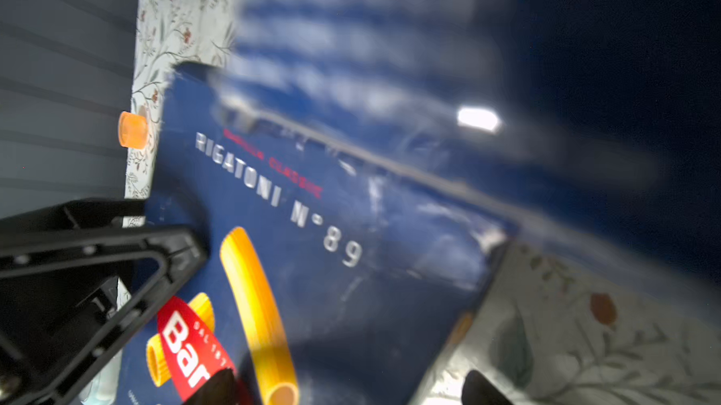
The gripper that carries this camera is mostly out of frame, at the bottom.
up or down in the cam view to aim at the Barilla box at column 351, row 235
A. down B. up
B
If the end effector travels 1.7 cm straight along where it's pointed, does it stop short of the Barilla box at column 351, row 235?
A. No B. Yes
A
